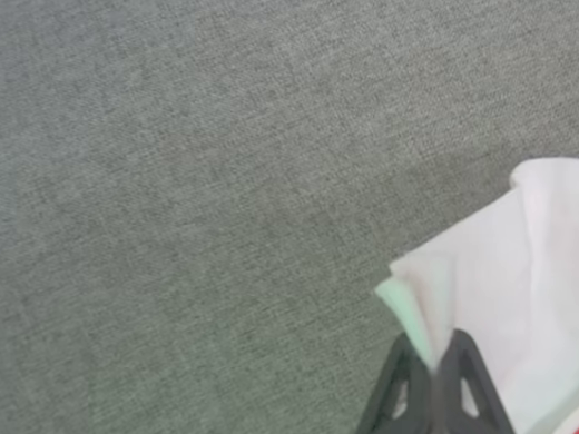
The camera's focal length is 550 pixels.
**The point at x=28, y=256 and the point at x=310, y=424: which of them is farther from the lens?**
point at x=28, y=256

**What's the distance to the point at x=340, y=242 from the camera position, in cm? Round it.**
16

**Please report the distance between the lens and the point at x=213, y=242. Answer in cm. Round it.**
17

**What depth does the camera see the point at x=62, y=233 at, in cm? Round it.**
17

**What distance is the point at x=488, y=46 from the camera at, in cm? Round it.**
17

**What is the depth value of the point at x=188, y=46, in cm? Round it.**
18

**How much distance lies between the point at x=488, y=46 and the point at x=62, y=233, point to point, in cm? Round it.**
14

